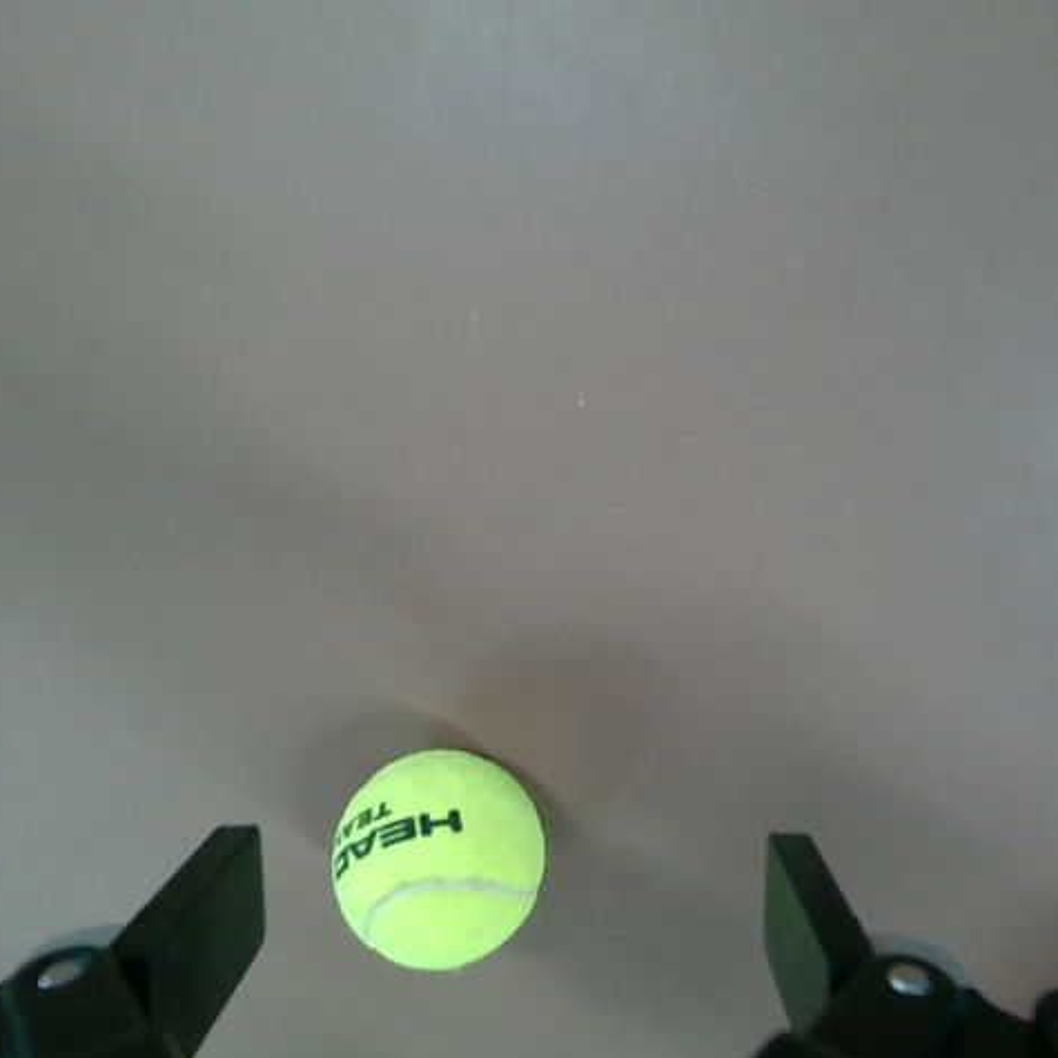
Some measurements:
- What would you say the width of the ball seen at (435,858) is?
- 6.4 centimetres
